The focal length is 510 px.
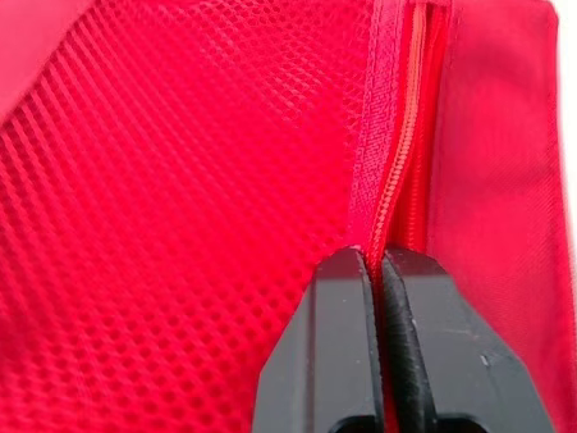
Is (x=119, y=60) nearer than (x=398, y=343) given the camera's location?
No

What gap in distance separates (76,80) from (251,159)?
66 mm

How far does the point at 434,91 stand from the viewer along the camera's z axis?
0.393 ft

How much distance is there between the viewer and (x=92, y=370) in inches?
4.22

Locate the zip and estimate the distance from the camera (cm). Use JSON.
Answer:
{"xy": [406, 124], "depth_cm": 11.4}

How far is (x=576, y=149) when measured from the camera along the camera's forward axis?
4.85 inches

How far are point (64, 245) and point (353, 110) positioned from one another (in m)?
0.078

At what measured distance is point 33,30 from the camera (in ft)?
0.558

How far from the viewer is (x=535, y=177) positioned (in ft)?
0.384

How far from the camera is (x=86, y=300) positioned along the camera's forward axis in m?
0.116

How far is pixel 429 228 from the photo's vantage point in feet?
0.351

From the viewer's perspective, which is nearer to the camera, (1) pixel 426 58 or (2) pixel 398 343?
(2) pixel 398 343

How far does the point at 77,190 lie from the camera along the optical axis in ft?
0.437

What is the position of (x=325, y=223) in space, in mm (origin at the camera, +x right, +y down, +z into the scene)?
(8, 2, 112)

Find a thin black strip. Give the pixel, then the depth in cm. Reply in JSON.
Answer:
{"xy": [406, 378], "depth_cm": 6.6}

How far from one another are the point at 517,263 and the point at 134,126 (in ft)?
0.346

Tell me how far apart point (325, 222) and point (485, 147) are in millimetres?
43

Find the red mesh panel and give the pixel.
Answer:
(168,226)

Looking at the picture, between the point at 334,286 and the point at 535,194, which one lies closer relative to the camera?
the point at 334,286

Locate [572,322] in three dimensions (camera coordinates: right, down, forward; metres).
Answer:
(0.060, 0.022, 0.103)
